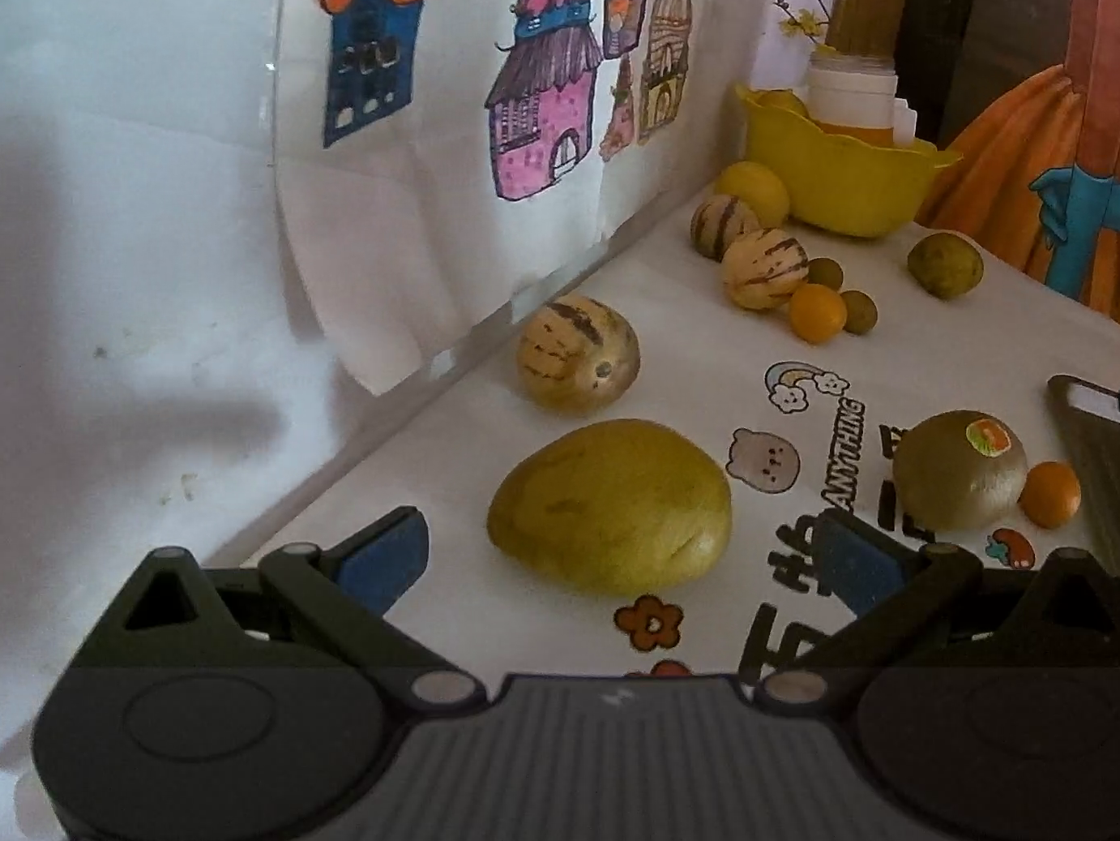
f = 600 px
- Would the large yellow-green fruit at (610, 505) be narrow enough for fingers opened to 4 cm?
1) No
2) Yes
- 1) No
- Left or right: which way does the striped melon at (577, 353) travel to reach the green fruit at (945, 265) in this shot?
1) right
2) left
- 1) right
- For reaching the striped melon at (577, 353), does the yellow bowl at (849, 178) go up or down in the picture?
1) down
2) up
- 1) down
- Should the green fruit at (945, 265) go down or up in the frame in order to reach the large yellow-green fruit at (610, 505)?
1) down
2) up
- 1) down
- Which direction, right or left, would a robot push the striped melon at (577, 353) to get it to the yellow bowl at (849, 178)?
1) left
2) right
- 2) right
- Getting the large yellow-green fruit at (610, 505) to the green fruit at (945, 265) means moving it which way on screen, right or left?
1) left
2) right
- 2) right
